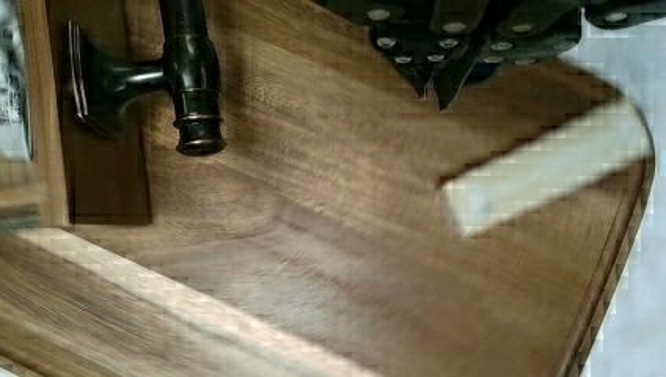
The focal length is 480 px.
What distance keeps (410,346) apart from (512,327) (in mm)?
64

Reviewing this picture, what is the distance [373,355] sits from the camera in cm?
29.5

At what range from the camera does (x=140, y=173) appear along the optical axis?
11.45 inches

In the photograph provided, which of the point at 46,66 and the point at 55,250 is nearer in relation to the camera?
the point at 46,66

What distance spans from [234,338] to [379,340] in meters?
0.088

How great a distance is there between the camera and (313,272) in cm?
29.8

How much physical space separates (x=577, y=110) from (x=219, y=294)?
0.826 ft

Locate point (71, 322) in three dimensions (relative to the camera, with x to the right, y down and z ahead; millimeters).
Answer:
(-162, 84, 292)

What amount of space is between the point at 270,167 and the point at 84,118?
112 millimetres

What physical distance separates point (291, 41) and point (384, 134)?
84 millimetres

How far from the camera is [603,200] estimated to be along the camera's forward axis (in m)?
0.306

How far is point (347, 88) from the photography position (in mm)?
307

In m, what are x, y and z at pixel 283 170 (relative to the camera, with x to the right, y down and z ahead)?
(-0.036, -0.008, 0.303)

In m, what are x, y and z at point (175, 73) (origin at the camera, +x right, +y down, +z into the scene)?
(-0.080, -0.054, 0.237)

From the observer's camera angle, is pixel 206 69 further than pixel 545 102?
No

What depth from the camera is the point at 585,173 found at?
0.277m

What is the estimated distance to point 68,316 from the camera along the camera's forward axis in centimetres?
29.3

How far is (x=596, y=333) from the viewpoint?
302 millimetres

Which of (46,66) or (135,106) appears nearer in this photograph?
(46,66)

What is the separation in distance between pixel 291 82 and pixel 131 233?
136 millimetres

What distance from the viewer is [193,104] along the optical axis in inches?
9.26
